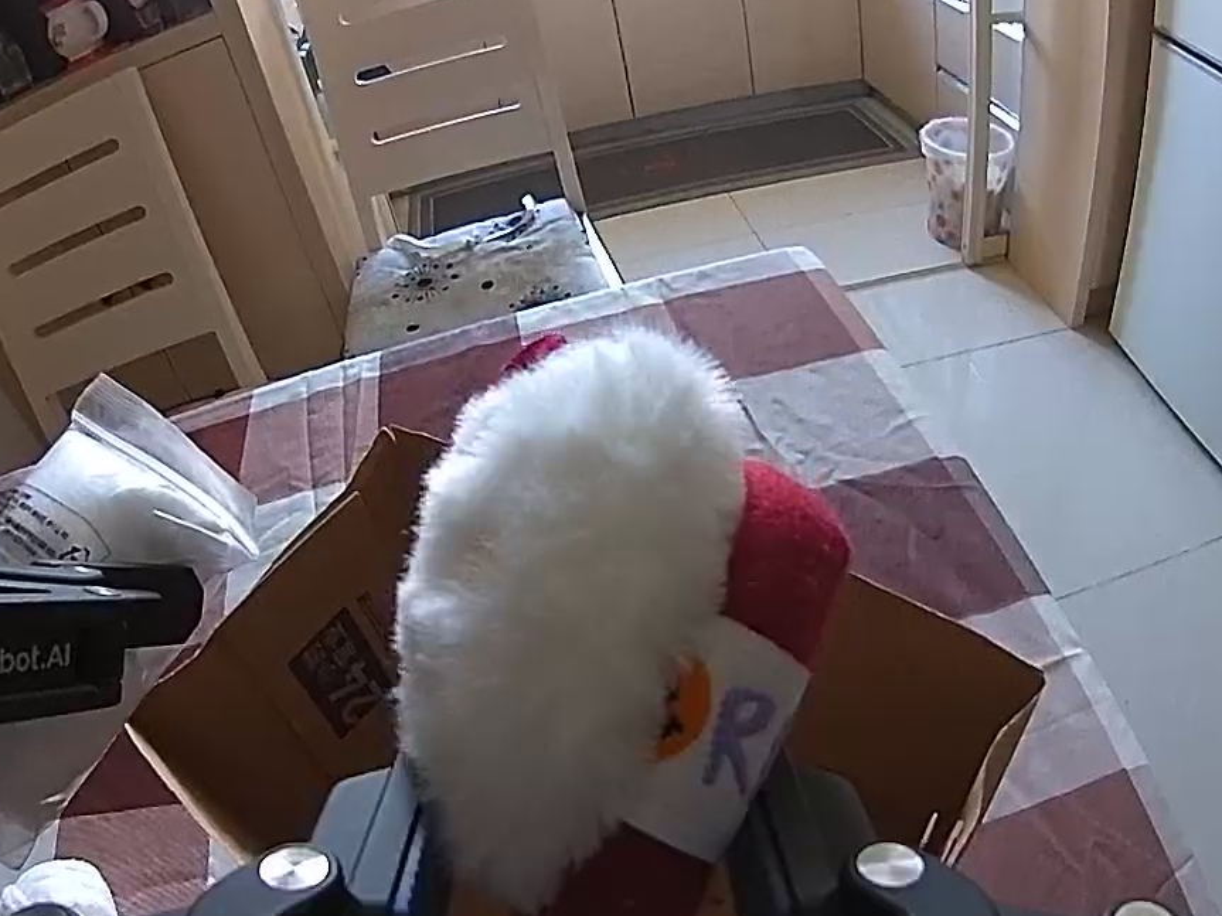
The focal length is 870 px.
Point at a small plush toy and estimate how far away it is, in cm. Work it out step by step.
Position in the image: (615, 595)
Endpoints: (401, 678), (744, 813)
Size in the image = √((744 - 401)² + (813 - 678)²) = 369 px
Actual size ≈ 4.1 cm
Depth = focal length · actual size / size in the image = 870 · 4.1 / 369 = 9.7 cm
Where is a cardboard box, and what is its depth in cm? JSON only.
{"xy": [914, 704], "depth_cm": 23.5}
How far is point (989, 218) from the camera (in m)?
1.737
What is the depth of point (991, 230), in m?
1.756
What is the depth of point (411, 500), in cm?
30.8
